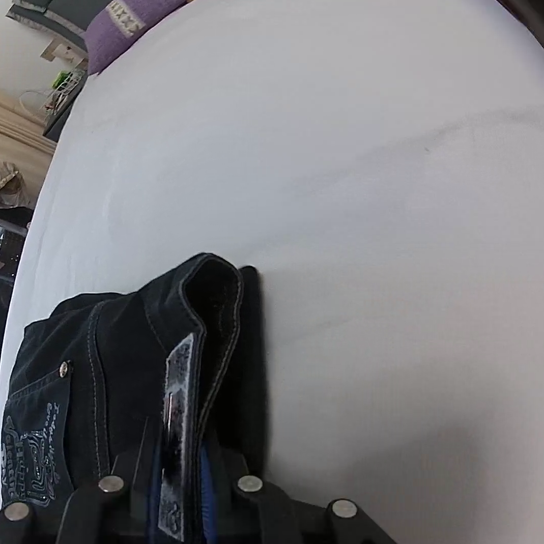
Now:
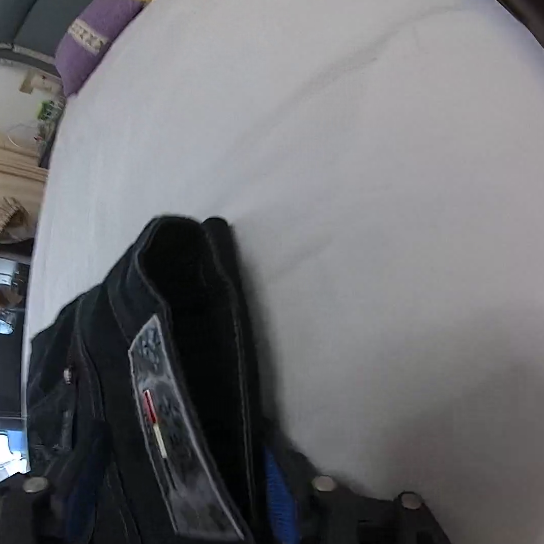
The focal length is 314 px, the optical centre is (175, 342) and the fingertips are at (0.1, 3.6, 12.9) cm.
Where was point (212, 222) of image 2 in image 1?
[246, 270]
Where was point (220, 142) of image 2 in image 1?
[261, 182]
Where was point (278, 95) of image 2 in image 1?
[331, 155]
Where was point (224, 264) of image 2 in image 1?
[241, 310]
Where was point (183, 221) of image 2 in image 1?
[223, 263]
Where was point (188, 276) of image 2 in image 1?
[211, 311]
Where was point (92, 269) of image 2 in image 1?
[98, 267]
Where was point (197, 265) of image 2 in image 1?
[221, 306]
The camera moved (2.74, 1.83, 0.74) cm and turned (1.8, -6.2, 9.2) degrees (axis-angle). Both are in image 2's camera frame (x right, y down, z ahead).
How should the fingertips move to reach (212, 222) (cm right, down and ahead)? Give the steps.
In image 1: (246, 270)
Lens distortion: small
Corrected for the turn = (246, 270) rotated by (-1.8, 6.2, -9.2) degrees = (270, 265)
Disparity in x = 270 − 212 = 58 px
Pixels from centre = 270 − 175 = 95 px
Depth = (focal length × move right − pixels from centre × move ahead) / disparity = (314 × 2.74 − 95 × 0.74) / 58 = (860.36 − 70.3) / 58 = 790.06 / 58 = 13.6 cm
Right of the camera ≈ 1.7 cm
Down from the camera ≈ -5.5 cm
From the fingertips = (right, down, depth) − fingertips = (1.7, -5.5, 13.6) − (0.1, 3.6, 12.9) = (1.6, -9.1, 0.7) cm
Would the fingertips close on that exact spot? no
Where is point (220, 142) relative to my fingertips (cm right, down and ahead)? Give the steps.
In image 1: (261, 182)
Lens distortion: large, but it mostly cancels out here
Corrected for the turn = (261, 182) rotated by (-1.8, 6.2, -9.2) degrees = (270, 175)
Disparity in x = 270 − 220 = 50 px
Pixels from centre = 270 − 175 = 95 px
Depth = (focal length × move right − pixels from centre × move ahead) / disparity = (314 × 2.74 − 95 × 0.74) / 50 = (860.36 − 70.3) / 50 = 790.06 / 50 = 15.8 cm
Right of the camera ≈ 2.7 cm
Down from the camera ≈ -11.9 cm
From the fingertips = (right, down, depth) − fingertips = (2.7, -11.9, 15.8) − (0.1, 3.6, 12.9) = (2.6, -15.5, 2.9) cm
Would the fingertips close on that exact spot? no
